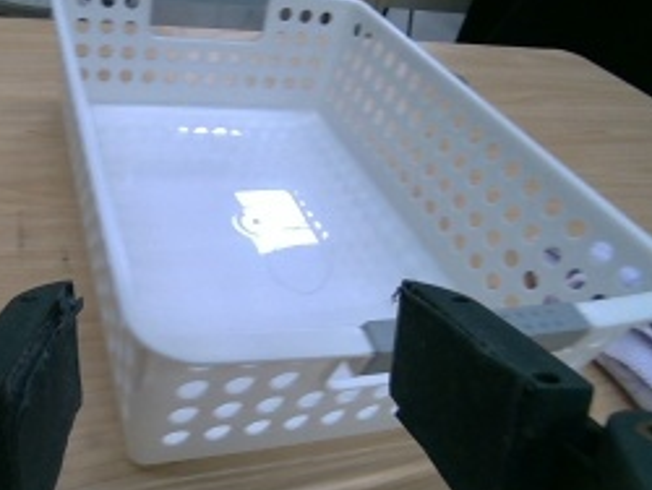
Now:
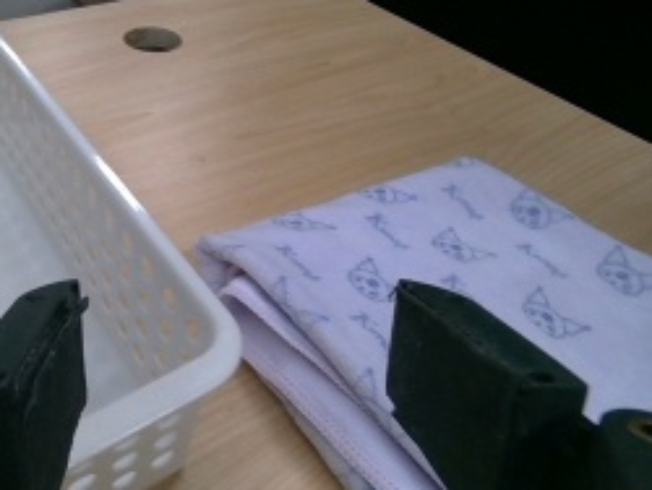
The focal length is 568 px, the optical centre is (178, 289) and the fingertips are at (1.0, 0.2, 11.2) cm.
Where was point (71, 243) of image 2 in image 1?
[441, 211]
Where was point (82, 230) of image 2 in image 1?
[471, 200]
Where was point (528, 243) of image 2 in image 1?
out of view
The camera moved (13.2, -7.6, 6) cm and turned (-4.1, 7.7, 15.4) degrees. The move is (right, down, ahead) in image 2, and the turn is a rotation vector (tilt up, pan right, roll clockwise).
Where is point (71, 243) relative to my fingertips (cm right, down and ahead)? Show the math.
Same point in image 1: (441, 211)
Lens distortion: small
Without the rotation = (441, 211) rotated by (4.1, -7.7, -15.4) degrees = (324, 119)
Shift in x = 324 - 71 = 253 px
Pixels from centre = 324 - 178 = 146 px
Depth = (focal length · move right - pixels from centre · move ahead) / shift = (568 · 13.2 - 146 · 6) / 253 = (7497.6 - 876) / 253 = 6621.6 / 253 = 26.2 cm
Right of the camera = (x - centre x) · depth / focal length = (71 - 178) · 26.2 / 568 = -4.9 cm
Down from the camera = (y - centre y) · depth / focal length = (243 - 289) · 26.2 / 568 = -2.1 cm
Offset = (right, down, depth) - fingertips = (-4.9, -2.1, 26.2) - (1.0, 0.2, 11.2) = (-5.9, -2.3, 15.0) cm
Between the fingers? no
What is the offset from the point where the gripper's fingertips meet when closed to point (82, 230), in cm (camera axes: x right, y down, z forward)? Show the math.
Same point in image 1: (471, 200)
Lens distortion: small
Without the rotation = (471, 200) rotated by (4.1, -7.7, -15.4) degrees = (348, 102)
Shift in x = 348 - 82 = 266 px
Pixels from centre = 348 - 178 = 170 px
Depth = (focal length · move right - pixels from centre · move ahead) / shift = (568 · 13.2 - 170 · 6) / 266 = (7497.6 - 1020) / 266 = 6477.6 / 266 = 24.4 cm
Right of the camera = (x - centre x) · depth / focal length = (82 - 178) · 24.4 / 568 = -4.1 cm
Down from the camera = (y - centre y) · depth / focal length = (230 - 289) · 24.4 / 568 = -2.5 cm
Offset = (right, down, depth) - fingertips = (-4.1, -2.5, 24.4) - (1.0, 0.2, 11.2) = (-5.1, -2.7, 13.2) cm
Between the fingers? no
